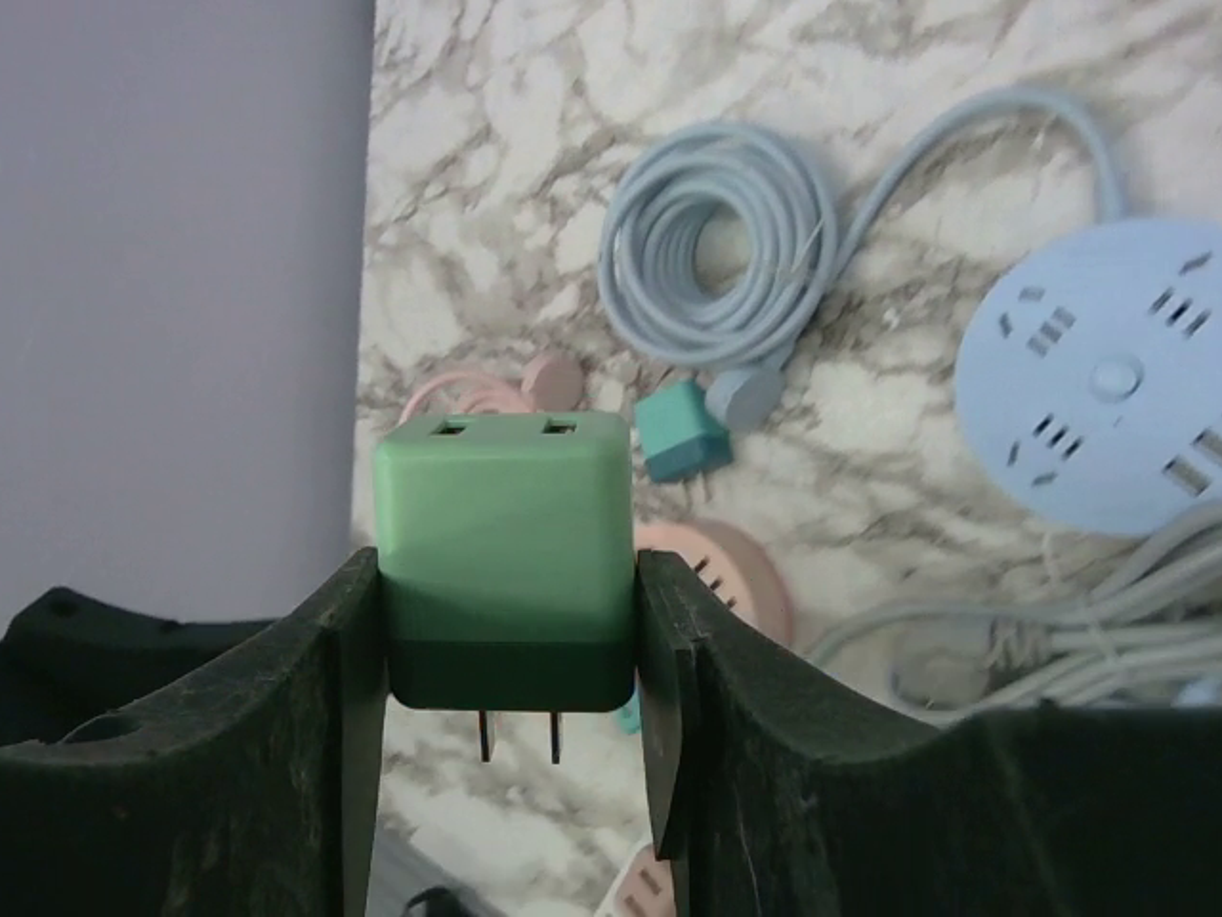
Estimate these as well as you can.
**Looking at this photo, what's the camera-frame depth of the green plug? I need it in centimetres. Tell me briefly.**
Maybe 12.5cm.

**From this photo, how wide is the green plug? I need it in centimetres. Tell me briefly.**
About 3.9cm across.

